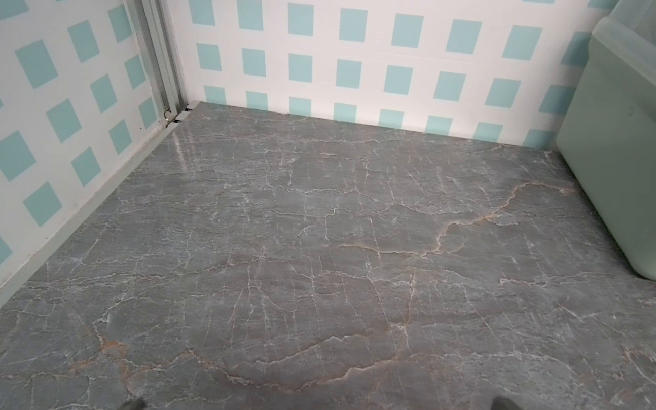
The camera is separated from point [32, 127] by twenty-nine centimetres.
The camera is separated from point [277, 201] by thirty-one centimetres.
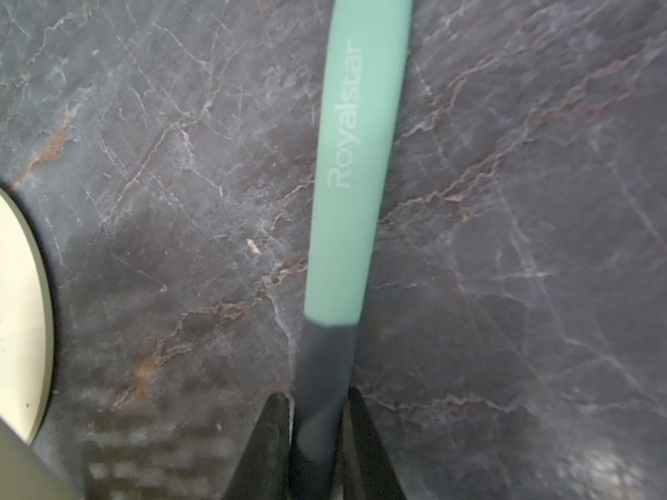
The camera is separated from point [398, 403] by ten centimetres.
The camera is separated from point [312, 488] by nine centimetres.
